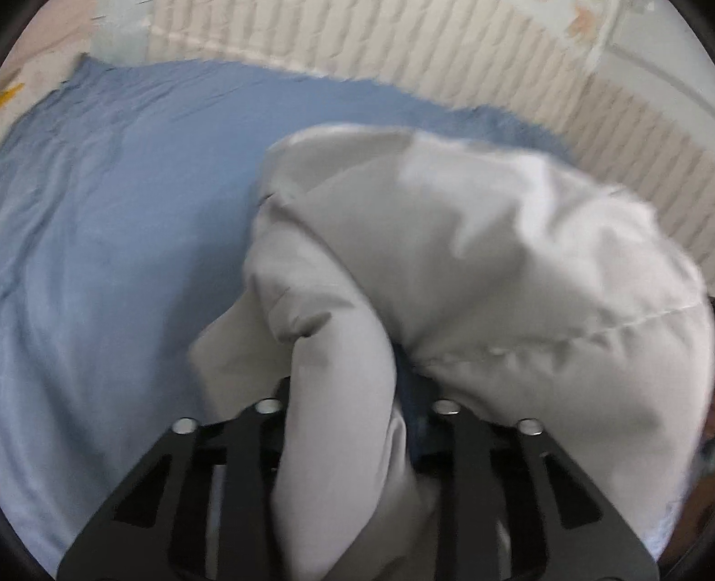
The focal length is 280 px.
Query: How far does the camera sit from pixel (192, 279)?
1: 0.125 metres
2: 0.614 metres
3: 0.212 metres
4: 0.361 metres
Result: 3: 0.212 metres
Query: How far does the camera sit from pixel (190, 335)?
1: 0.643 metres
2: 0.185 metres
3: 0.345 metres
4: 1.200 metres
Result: 2: 0.185 metres
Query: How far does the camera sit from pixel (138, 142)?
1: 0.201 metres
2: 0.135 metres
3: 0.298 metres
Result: 3: 0.298 metres
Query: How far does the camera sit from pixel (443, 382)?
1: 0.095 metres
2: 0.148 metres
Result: 1: 0.095 metres
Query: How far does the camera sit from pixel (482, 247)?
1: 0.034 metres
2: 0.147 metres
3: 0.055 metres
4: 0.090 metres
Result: 4: 0.090 metres
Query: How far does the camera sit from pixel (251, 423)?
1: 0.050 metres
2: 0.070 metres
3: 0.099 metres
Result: 2: 0.070 metres
